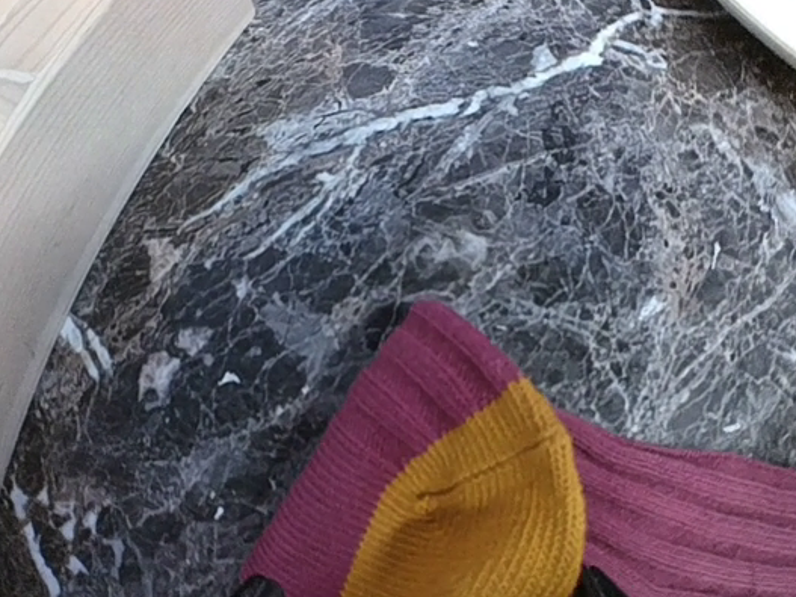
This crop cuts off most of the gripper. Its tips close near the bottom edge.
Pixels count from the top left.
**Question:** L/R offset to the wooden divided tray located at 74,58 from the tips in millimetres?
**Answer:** 90 to the left

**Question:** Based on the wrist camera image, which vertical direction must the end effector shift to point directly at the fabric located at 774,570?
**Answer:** down

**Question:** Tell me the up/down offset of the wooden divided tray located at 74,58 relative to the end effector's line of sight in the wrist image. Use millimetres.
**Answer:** 106 up

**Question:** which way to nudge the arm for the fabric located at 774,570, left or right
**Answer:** right

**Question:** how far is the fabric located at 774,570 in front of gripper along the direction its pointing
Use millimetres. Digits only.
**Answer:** 7

